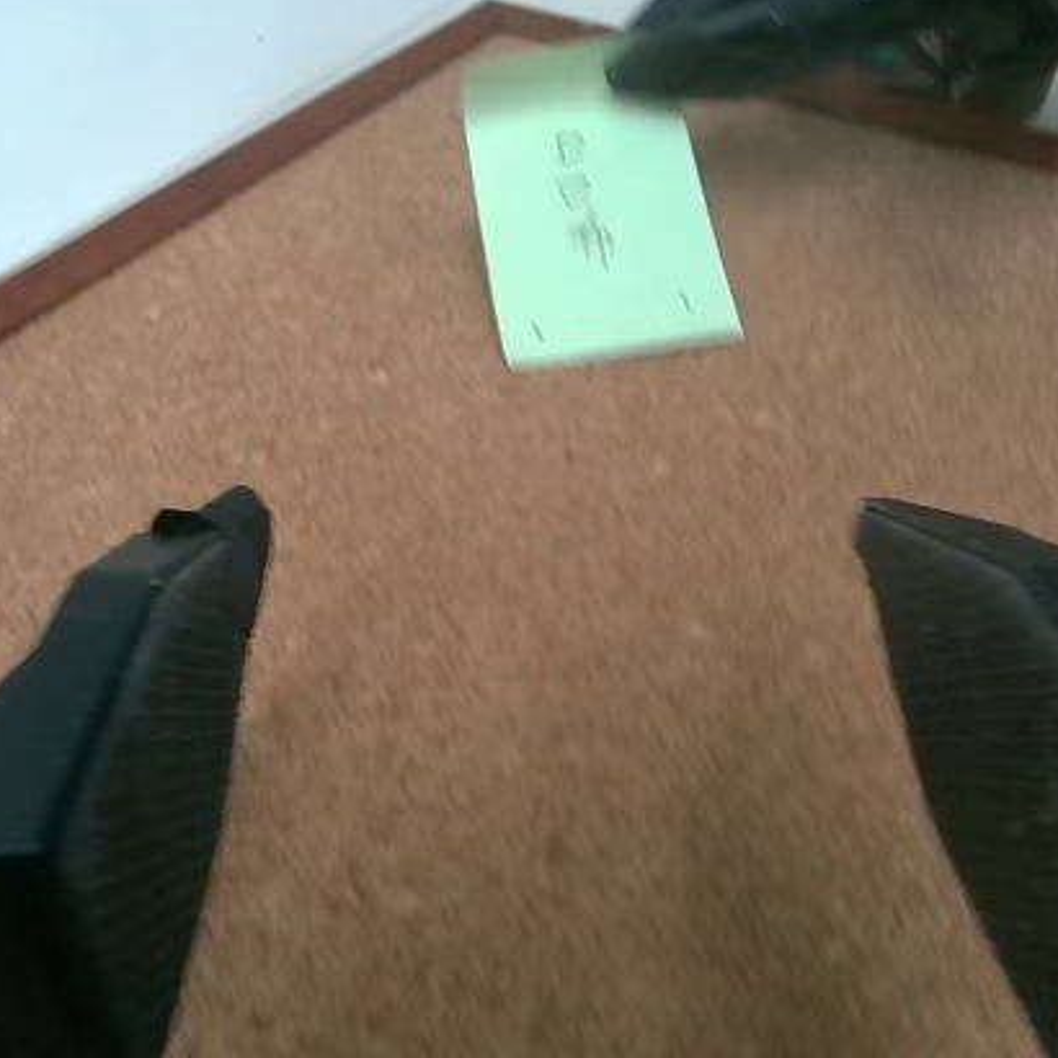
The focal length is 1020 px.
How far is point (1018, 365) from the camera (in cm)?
20.6
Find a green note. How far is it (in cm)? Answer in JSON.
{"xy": [602, 256], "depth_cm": 21.6}
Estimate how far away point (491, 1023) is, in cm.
12.2
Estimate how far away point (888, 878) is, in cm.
13.3
